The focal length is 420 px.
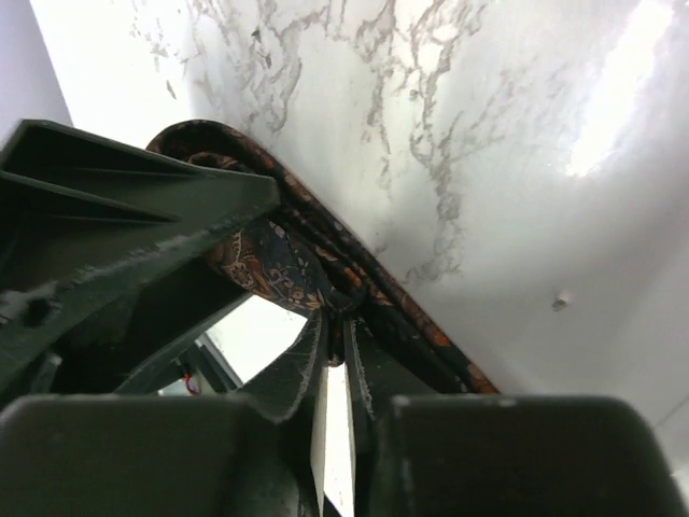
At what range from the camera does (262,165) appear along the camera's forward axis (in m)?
0.16

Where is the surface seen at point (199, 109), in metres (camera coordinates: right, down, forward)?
(-0.068, -0.071, 0.198)

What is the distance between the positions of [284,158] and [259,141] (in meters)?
0.02

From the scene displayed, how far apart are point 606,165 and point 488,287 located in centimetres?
4.0

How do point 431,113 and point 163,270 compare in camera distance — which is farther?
point 163,270

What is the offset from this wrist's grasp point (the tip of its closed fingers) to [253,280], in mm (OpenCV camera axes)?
(-32, -13, 12)

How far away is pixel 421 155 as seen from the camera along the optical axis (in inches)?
4.13

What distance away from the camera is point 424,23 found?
9.0 centimetres

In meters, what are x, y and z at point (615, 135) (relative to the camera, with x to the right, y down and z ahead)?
(0.046, -0.021, 0.071)

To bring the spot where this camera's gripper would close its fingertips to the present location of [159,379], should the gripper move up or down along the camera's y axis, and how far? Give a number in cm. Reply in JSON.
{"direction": "down", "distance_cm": 9.9}

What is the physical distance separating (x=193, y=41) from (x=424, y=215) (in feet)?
0.44

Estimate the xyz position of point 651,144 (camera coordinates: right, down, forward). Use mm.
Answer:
(50, -18, 67)

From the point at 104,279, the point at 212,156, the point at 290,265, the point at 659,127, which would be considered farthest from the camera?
the point at 212,156

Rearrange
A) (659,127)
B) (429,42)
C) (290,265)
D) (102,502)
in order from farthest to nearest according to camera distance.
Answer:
(290,265) > (429,42) > (659,127) > (102,502)

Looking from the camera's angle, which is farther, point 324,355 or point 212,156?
point 212,156

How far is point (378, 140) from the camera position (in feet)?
0.38

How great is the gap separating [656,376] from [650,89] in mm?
53

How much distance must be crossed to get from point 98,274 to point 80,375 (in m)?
0.06

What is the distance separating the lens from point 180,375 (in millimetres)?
431

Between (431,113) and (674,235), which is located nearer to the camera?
(674,235)

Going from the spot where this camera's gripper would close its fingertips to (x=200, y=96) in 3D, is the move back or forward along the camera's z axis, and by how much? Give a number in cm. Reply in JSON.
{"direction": "forward", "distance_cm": 4.4}

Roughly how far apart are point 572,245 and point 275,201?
0.10 metres

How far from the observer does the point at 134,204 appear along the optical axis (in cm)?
13.2

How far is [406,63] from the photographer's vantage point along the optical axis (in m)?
0.10

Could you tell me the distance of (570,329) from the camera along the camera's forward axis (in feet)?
0.30

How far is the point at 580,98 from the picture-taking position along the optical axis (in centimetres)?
7.2

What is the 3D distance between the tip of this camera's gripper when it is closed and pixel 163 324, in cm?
7.0
